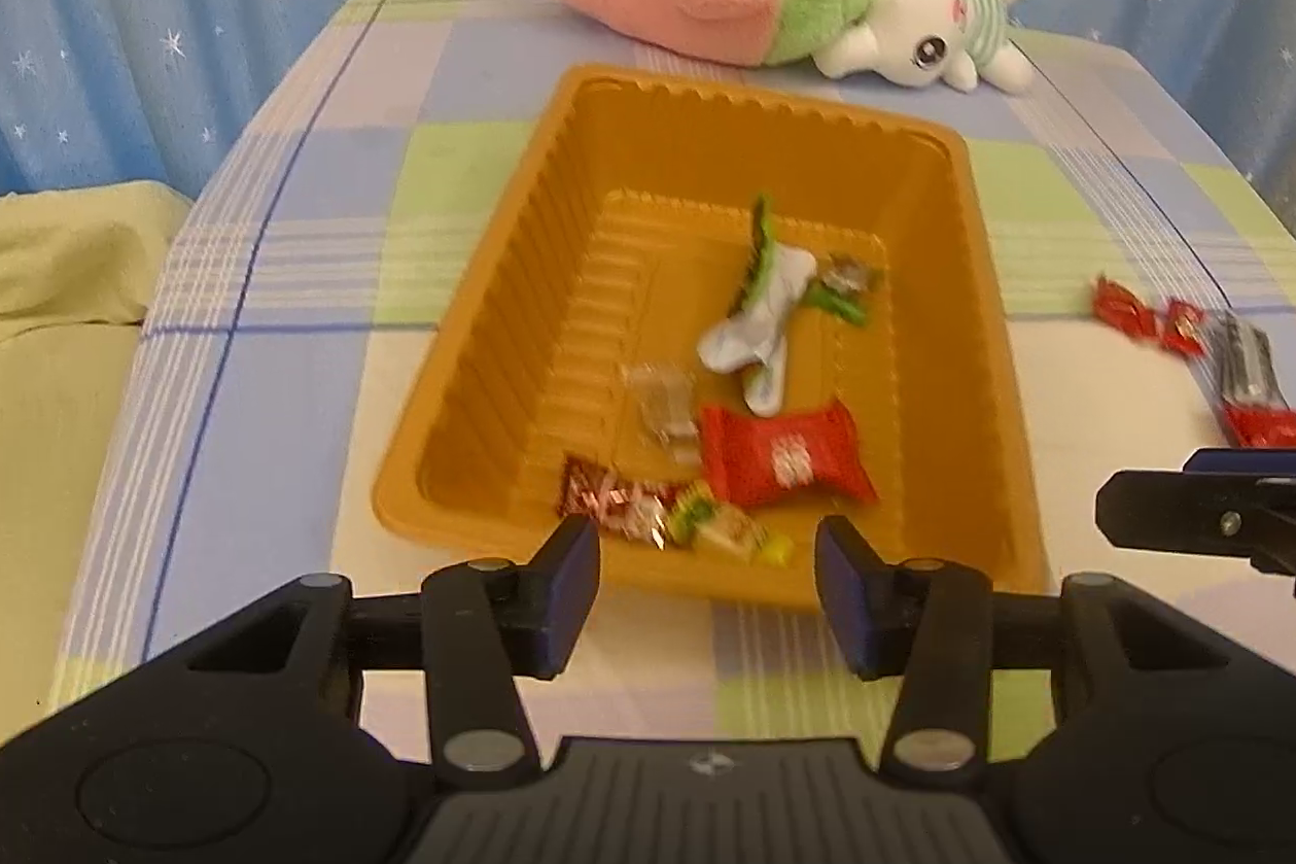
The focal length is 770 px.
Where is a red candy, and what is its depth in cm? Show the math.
Position in the image: (756, 461)
Edges: (703, 459), (857, 451)
Size in the image = √((857 - 703)² + (459 - 451)²) = 154 px
True size ≈ 6.1 cm
Depth = focal length · true size / size in the image = 770 · 6.1 / 154 = 30.5 cm
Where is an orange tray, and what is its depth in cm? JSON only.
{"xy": [613, 251], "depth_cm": 38.4}
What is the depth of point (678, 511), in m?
0.28
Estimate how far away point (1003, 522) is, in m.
0.24
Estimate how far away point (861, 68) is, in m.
0.52
